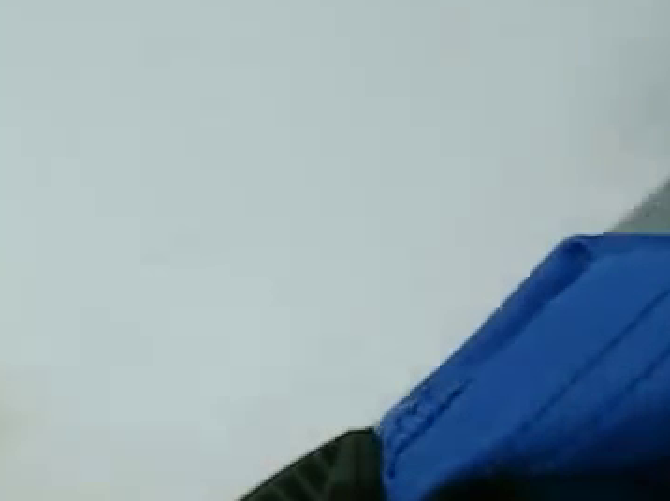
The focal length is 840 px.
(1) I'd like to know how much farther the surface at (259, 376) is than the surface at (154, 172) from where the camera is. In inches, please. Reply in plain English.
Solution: Something like 3.0 inches.
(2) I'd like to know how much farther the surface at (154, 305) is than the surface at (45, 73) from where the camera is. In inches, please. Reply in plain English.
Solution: Something like 2.8 inches.
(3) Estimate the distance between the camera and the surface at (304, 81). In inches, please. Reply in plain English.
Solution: 17.3 inches or so.
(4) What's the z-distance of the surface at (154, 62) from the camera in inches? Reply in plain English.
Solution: Looks like 17.0 inches.
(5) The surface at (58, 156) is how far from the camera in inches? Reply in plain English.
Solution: Around 17.8 inches.
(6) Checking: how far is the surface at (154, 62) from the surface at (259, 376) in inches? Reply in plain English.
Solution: Straight line: 8.0 inches.
